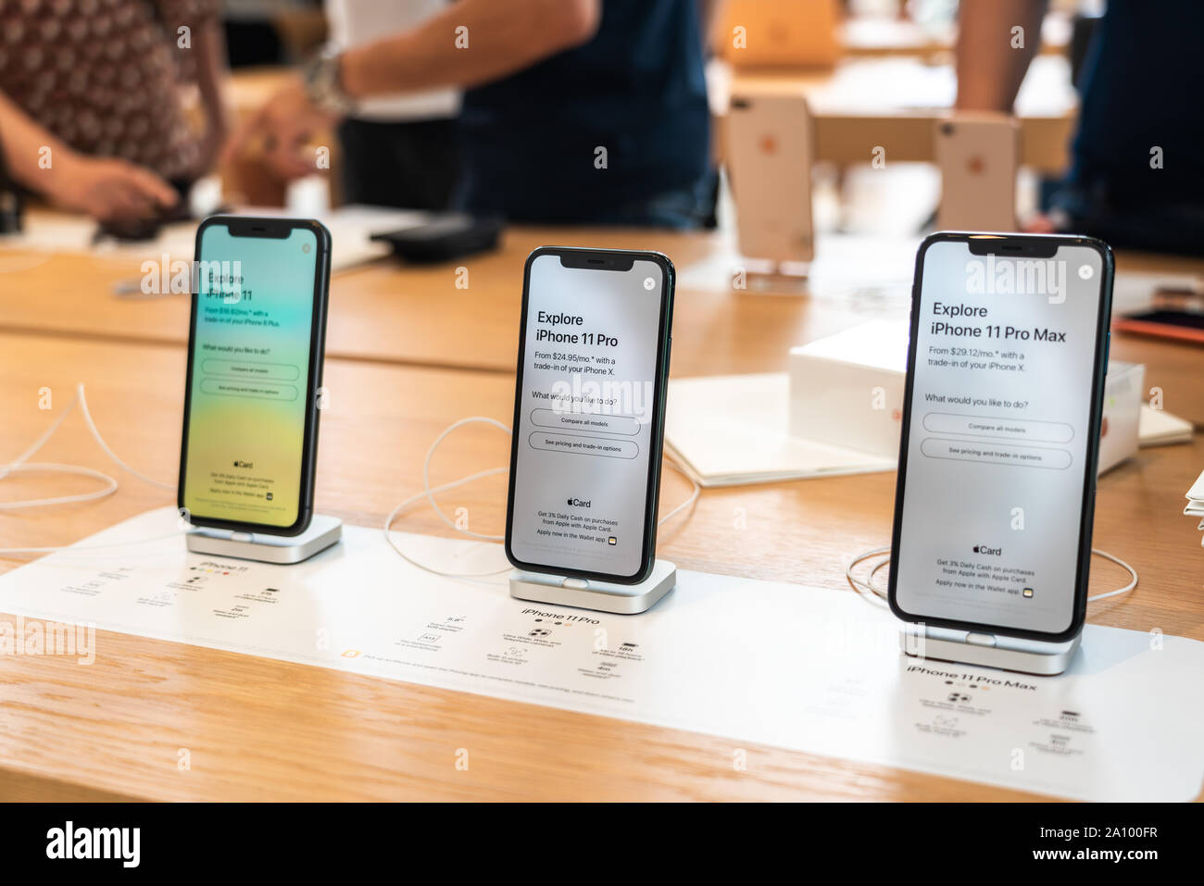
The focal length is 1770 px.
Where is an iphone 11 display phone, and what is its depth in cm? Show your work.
Pixel: (1000, 435)
Edge pixels: (983, 633), (1019, 236)
Size in pixels = √((1019 - 983)² + (633 - 236)²) = 399 px
Physical size ≈ 15.0 cm
Depth = focal length · physical size / size in pixels = 1770 · 15.0 / 399 = 66.5 cm
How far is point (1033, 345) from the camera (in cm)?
66.0
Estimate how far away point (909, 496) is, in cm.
67.8
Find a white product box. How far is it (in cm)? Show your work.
Pixel: (874, 393)
Edge pixels: (790, 383), (1139, 412)
Size in pixels = √((1139 - 790)² + (412 - 383)²) = 350 px
Physical size ≈ 17.4 cm
Depth = focal length · physical size / size in pixels = 1770 · 17.4 / 350 = 88.0 cm
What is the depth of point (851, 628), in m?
0.701
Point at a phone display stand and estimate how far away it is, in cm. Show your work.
Pixel: (988, 650)
Edge pixels: (899, 641), (1071, 657)
Size in pixels = √((1071 - 899)² + (657 - 641)²) = 173 px
Physical size ≈ 6.5 cm
Depth = focal length · physical size / size in pixels = 1770 · 6.5 / 173 = 66.5 cm
